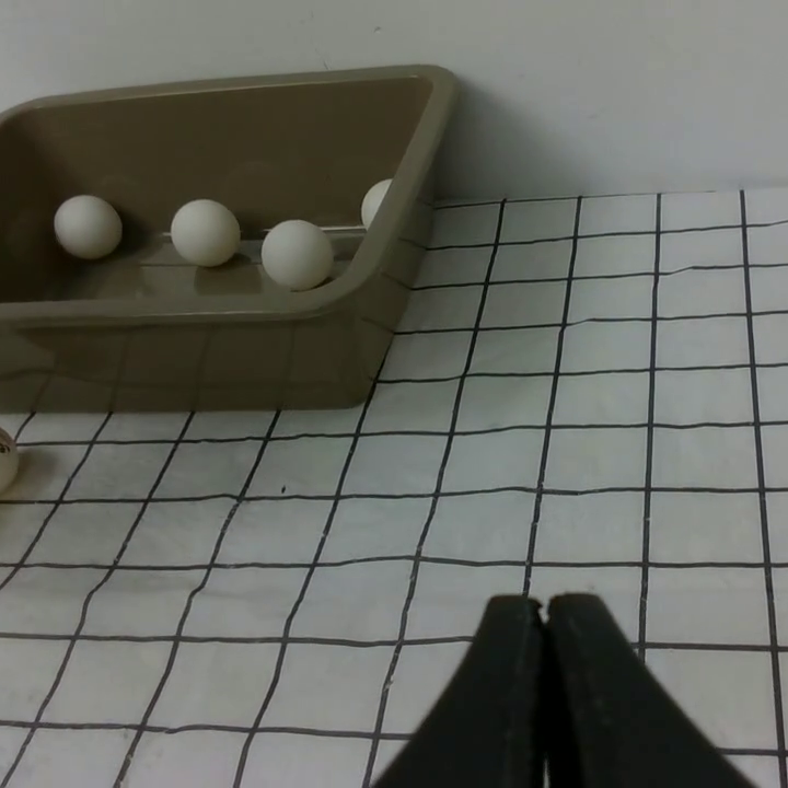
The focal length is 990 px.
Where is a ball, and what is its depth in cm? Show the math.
Position in the image: (83, 220)
Opposite edges: (88, 195), (88, 258)
Size in the image = 258 − 195 = 63 px
Real size ≈ 3.9 cm
Depth = focal length × real size ÷ size in the image = 990 × 3.9 ÷ 63 = 61.3 cm
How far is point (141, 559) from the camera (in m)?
0.45
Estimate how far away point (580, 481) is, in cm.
44.2
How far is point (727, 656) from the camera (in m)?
0.36
